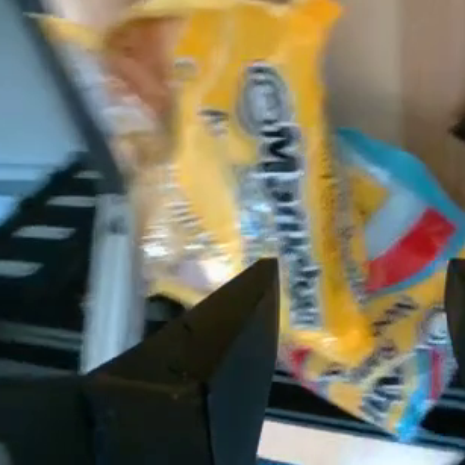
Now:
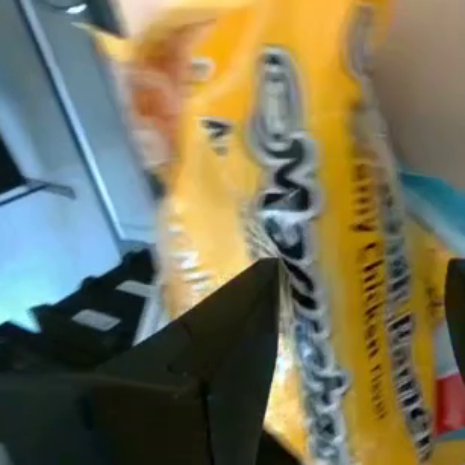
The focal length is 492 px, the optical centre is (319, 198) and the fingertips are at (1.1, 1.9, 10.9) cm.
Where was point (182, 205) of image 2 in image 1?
[178, 169]
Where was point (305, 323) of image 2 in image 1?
[291, 241]
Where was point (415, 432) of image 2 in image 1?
[356, 296]
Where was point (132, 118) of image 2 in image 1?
[100, 96]
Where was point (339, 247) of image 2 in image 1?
[315, 191]
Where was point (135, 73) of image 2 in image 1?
[101, 59]
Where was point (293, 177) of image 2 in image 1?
[284, 151]
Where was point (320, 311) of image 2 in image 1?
[303, 232]
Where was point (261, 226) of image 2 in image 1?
[257, 183]
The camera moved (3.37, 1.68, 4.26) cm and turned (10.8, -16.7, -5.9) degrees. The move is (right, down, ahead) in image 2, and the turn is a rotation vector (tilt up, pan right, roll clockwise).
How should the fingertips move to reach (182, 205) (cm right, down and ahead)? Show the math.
Same point in image 1: (178, 169)
Lens distortion: small
With the camera's turn undone = (178, 169) rotated by (-10.8, 16.7, 5.9) degrees = (324, 255)
Parallax in x = 324 - 182 = 142 px
Pixels from centre = 324 - 319 = 5 px
Depth = (focal length · move right - pixels from centre · move ahead) / parallax = (492 · 3.37 - 5 · 4.26) / 142 = (1658.04 - 21.3) / 142 = 1636.74 / 142 = 11.5 cm
Right of the camera = (x - centre x) · depth / focal length = (182 - 319) · 11.5 / 492 = -3.2 cm
Down from the camera = (y - centre y) · depth / focal length = (205 - 198) · 11.5 / 492 = 0.2 cm
Offset = (right, down, depth) - fingertips = (-3.2, 0.2, 11.5) - (1.1, 1.9, 10.9) = (-4.3, -1.7, 0.6) cm
Between the fingers? maybe
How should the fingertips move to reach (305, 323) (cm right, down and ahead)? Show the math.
Same point in image 1: (291, 241)
Lens distortion: small
With the camera's turn undone = (291, 241) rotated by (-10.8, 16.7, 5.9) degrees = (429, 344)
Parallax in x = 429 - 305 = 124 px
Pixels from centre = 429 - 319 = 110 px
Depth = (focal length · move right - pixels from centre · move ahead) / parallax = (492 · 3.37 - 110 · 4.26) / 124 = (1658.04 - 468.6) / 124 = 1189.44 / 124 = 9.6 cm
Right of the camera = (x - centre x) · depth / focal length = (305 - 319) · 9.6 / 492 = -0.3 cm
Down from the camera = (y - centre y) · depth / focal length = (323 - 198) · 9.6 / 492 = 2.4 cm
Offset = (right, down, depth) - fingertips = (-0.3, 2.4, 9.6) - (1.1, 1.9, 10.9) = (-1.4, 0.5, -1.3) cm
Between the fingers? yes
